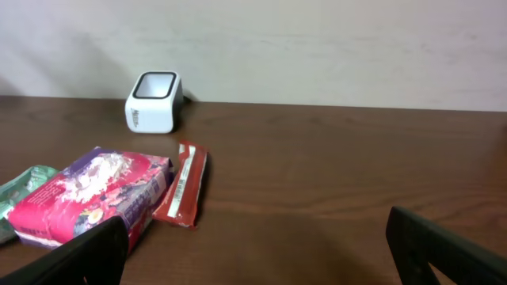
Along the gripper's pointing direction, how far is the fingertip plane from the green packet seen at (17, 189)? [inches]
Depth-wise, along the approach, the green packet seen at (17, 189) lies in front of the fingers by 6.4 inches.
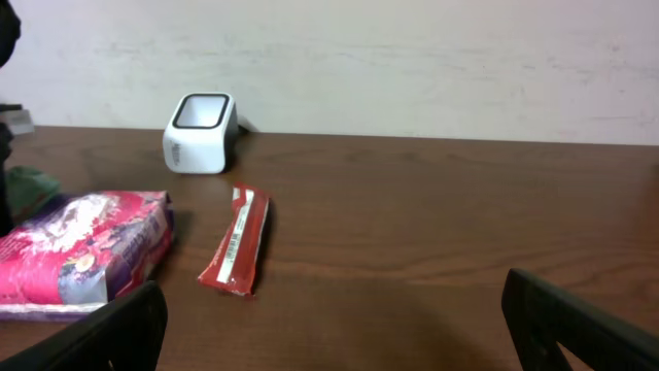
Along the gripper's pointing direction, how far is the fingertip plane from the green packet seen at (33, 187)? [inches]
Depth-wise, along the approach, the green packet seen at (33, 187) lies in front of the fingers by 9.0 inches.
